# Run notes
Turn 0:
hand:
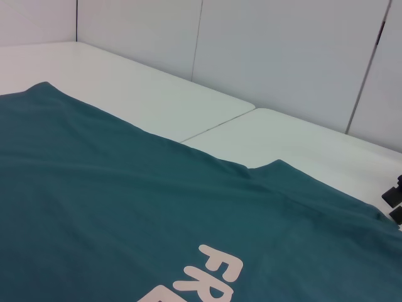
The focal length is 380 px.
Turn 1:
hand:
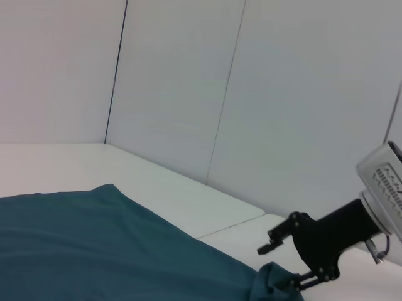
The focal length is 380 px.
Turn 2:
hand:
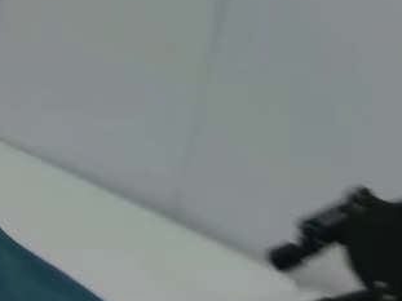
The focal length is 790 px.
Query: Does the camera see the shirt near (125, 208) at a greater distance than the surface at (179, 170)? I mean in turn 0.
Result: no
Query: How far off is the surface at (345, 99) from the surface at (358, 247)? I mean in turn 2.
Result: 362 mm
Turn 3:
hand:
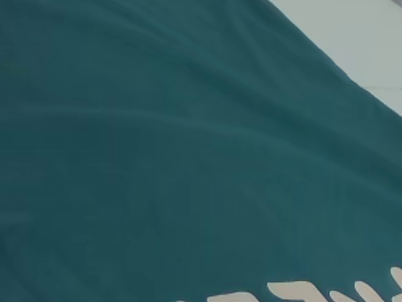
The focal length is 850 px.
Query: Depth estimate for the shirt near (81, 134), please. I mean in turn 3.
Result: 444 mm
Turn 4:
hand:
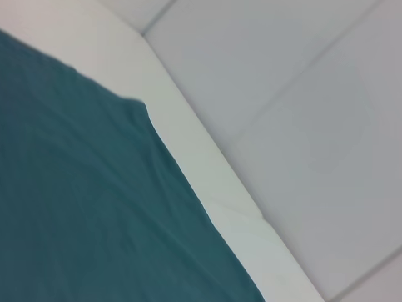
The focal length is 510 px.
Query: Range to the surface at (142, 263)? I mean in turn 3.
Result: 372 mm
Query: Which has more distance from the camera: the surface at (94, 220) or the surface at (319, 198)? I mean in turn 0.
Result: the surface at (319, 198)
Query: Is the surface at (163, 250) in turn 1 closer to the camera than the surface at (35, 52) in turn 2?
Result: yes
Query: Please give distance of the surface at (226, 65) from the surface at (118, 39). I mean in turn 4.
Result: 249 mm
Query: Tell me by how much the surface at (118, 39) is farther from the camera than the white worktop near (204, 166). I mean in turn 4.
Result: 170 mm
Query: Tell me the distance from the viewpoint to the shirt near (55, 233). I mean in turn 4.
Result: 401 mm
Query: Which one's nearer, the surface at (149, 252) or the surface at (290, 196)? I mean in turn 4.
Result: the surface at (149, 252)
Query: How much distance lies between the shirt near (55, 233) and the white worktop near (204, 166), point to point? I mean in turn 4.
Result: 516 mm
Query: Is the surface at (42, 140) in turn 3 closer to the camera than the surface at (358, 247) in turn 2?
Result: yes
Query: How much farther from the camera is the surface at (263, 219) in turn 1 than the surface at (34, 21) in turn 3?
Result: 294 mm
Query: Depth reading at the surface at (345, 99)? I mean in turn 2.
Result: 906 mm
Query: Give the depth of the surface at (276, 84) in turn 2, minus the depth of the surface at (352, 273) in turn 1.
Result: 296 mm
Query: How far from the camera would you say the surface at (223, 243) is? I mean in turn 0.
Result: 395 mm
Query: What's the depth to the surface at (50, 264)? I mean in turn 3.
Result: 344 mm
